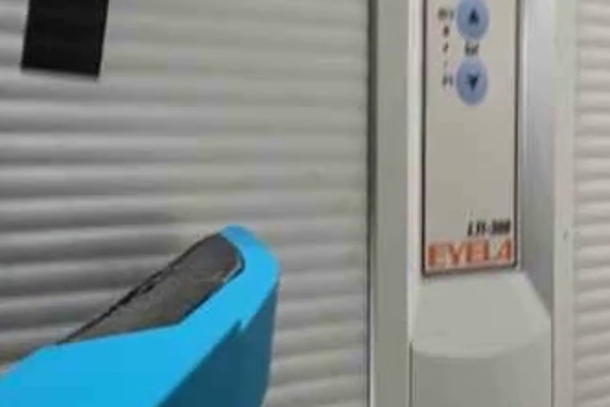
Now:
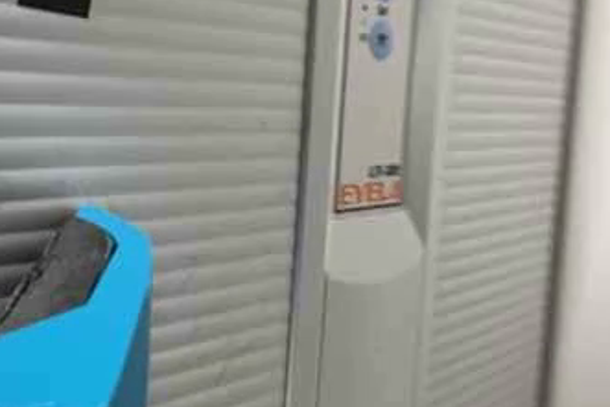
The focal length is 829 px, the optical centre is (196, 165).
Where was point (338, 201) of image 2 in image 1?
[425, 263]
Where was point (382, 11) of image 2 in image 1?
[470, 50]
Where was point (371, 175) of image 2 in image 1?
[470, 234]
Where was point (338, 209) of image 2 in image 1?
[425, 271]
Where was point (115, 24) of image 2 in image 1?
[131, 83]
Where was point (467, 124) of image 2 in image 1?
[602, 173]
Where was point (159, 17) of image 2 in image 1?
[183, 73]
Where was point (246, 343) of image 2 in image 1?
out of view
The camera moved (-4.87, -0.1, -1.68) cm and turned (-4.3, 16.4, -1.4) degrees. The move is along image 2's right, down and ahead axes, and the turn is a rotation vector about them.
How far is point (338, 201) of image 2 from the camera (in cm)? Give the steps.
Match in image 1: (425, 263)
Lens distortion: small
Without the rotation = (425, 263) rotated by (4.3, -16.4, 1.4) degrees = (180, 200)
Parallax in x = 180 - 338 = -158 px
Pixels from centre = 180 - 196 = -16 px
Depth = (focal length * move right - pixels from centre * move ahead) / parallax = (829 * (-4.87) - (-16) * (-1.68)) / (-158) = (-4037.23 - 26.88) / (-158) = -4064.11 / (-158) = 25.7 cm
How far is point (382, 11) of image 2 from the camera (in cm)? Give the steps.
Match in image 1: (470, 50)
Lens distortion: small
Without the rotation = (470, 50) rotated by (4.3, -16.4, 1.4) degrees = (228, -3)
Parallax in x = 228 - 382 = -154 px
Pixels from centre = 228 - 196 = 32 px
Depth = (focal length * move right - pixels from centre * move ahead) / parallax = (829 * (-4.87) - 32 * (-1.68)) / (-154) = (-4037.23 - (-53.76)) / (-154) = -3983.47 / (-154) = 25.9 cm
